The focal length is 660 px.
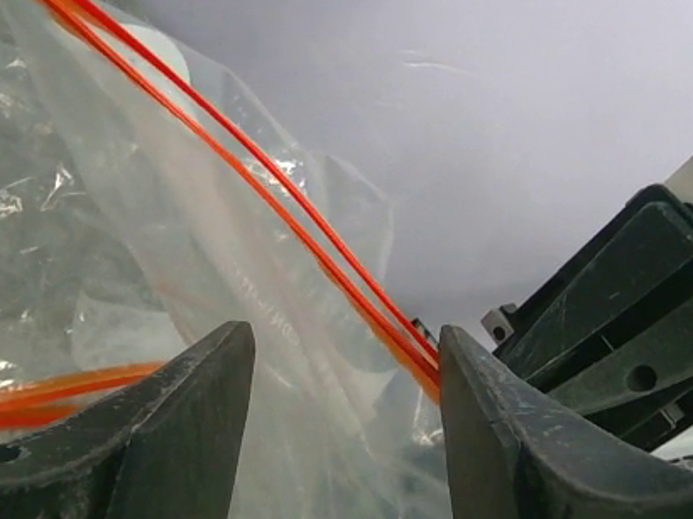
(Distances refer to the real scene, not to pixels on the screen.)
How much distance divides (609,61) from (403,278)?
1.100ft

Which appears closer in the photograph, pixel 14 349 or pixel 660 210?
pixel 660 210

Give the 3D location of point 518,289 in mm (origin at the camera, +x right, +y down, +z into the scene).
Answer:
(203, 36, 776)

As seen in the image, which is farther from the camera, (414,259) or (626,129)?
(414,259)

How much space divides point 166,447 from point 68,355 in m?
0.37

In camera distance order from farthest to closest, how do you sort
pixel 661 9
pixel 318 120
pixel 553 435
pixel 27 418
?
pixel 318 120 > pixel 661 9 > pixel 27 418 > pixel 553 435

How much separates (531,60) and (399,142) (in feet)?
0.55

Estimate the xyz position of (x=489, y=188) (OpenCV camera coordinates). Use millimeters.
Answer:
(160, -79, 736)

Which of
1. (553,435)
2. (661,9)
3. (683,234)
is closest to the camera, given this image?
(553,435)

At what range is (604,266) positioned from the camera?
0.702 feet

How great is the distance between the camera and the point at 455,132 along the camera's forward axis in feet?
2.37

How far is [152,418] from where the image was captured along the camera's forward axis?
0.09m

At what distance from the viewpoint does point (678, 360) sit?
0.20 metres

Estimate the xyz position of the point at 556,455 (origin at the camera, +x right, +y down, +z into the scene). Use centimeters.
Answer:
(2.4, 2.2, 7.4)

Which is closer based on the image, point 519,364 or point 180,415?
point 180,415

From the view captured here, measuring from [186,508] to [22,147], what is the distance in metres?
0.46

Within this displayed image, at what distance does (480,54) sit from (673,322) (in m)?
0.54

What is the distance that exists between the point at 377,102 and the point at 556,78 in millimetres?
192

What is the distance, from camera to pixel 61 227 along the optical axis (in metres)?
0.48

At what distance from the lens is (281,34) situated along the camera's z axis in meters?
0.73

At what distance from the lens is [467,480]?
110 mm

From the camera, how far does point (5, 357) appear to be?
0.40 m

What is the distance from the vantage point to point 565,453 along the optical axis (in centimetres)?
7.5
